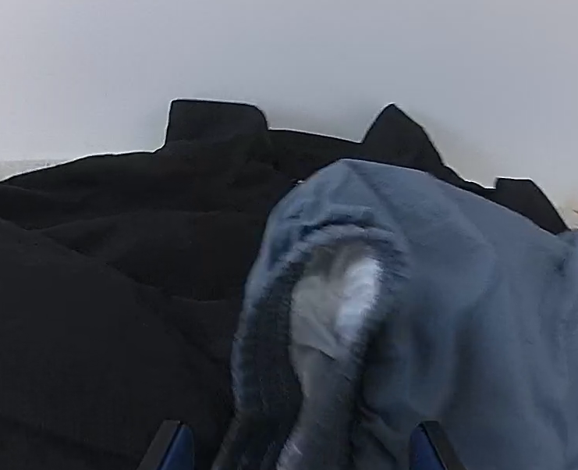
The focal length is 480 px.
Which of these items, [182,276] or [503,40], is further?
[503,40]

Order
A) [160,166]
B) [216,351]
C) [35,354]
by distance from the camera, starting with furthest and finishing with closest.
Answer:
[160,166], [216,351], [35,354]

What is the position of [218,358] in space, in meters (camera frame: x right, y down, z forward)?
(-0.031, 0.053, 0.202)

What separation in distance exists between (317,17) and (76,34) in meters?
0.152

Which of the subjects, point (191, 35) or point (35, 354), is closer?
point (35, 354)

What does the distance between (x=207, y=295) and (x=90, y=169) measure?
10.8cm

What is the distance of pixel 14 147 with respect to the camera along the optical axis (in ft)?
0.929

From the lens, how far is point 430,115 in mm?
372

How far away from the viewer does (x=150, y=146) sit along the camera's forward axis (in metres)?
0.320

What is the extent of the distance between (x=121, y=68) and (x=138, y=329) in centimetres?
17.3

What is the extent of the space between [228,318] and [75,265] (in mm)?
76

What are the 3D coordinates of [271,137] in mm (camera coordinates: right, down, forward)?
(-12, -67, 323)

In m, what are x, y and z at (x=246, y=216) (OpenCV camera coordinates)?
(-0.024, -0.011, 0.271)

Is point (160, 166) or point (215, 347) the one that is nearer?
point (215, 347)

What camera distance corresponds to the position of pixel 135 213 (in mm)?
241

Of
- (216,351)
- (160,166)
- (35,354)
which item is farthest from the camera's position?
(160,166)

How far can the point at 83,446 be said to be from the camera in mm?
151

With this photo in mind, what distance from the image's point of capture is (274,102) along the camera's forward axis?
0.329 meters

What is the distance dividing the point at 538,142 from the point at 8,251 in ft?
1.484

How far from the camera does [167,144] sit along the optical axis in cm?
30.0

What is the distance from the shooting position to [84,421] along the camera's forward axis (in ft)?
0.517

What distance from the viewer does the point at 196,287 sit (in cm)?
22.4

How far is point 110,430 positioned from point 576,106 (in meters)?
0.477
